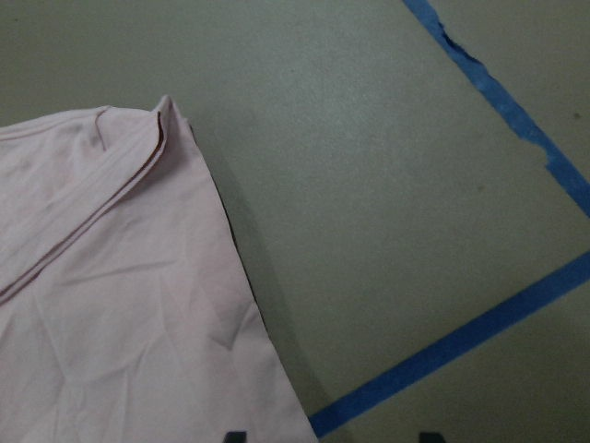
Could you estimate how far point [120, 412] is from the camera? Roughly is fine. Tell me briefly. Looks like 21 cm.
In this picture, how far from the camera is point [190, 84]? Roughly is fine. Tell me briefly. 25 cm.
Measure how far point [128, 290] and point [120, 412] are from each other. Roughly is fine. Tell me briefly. Looks like 6 cm.
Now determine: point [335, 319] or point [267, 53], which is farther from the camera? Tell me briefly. Point [267, 53] lies farther out.
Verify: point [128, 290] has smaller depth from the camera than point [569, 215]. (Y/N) N
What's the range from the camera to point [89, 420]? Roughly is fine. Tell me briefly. It's about 21 cm away.
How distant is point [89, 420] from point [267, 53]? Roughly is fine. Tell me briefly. Around 22 cm, point to point.
